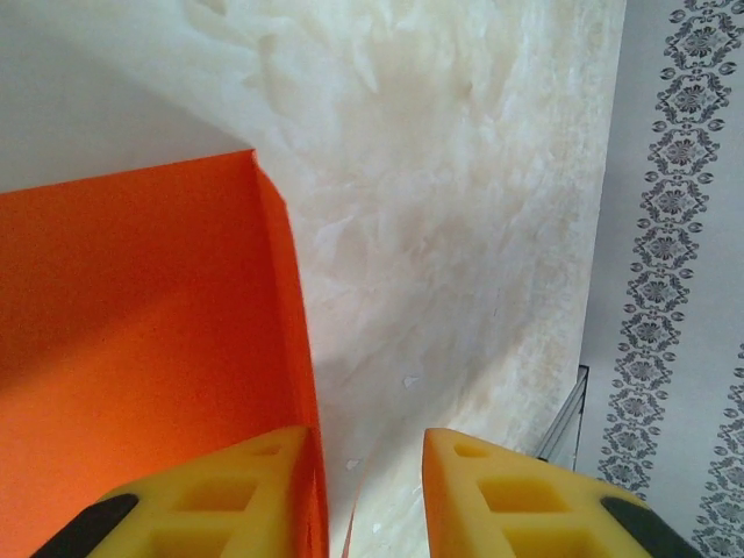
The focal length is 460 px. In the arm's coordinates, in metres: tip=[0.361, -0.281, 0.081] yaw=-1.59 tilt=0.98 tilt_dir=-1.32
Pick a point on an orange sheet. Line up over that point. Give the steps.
Orange sheet: pixel (154, 334)
Where the gripper would land: (191, 375)
Offset right in the image ≈ -0.009 m
Offset up in the image ≈ 0.015 m
Image right, in the arm's axes = (cos(yaw), sin(yaw)) = (cos(-1.59), sin(-1.59)) = (-0.019, -1.000)
Image up, in the arm's axes = (-sin(yaw), cos(yaw)) = (1.000, -0.019)
Move = offset right × image right + offset up × image up = -0.009 × (-0.019, -1.000) + 0.015 × (1.000, -0.019) = (0.015, 0.009) m
Goal = tip + move = (0.361, -0.281) + (0.015, 0.009) = (0.376, -0.272) m
Distance to move = √(0.015² + 0.009²) = 0.017 m
Lined up already (within 0.02 m)? 0.017 < 0.02, so yes
